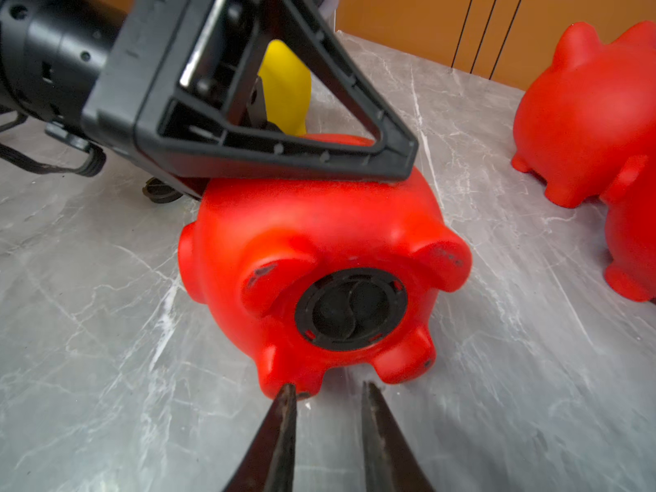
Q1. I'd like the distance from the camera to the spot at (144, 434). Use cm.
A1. 13.2 centimeters

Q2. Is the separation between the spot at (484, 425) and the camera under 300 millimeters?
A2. yep

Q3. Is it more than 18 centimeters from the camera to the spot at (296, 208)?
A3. nope

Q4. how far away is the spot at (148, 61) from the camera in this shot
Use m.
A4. 0.070 meters

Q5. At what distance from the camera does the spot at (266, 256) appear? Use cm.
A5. 7.9 centimeters

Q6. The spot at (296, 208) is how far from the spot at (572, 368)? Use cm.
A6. 17.8 centimeters

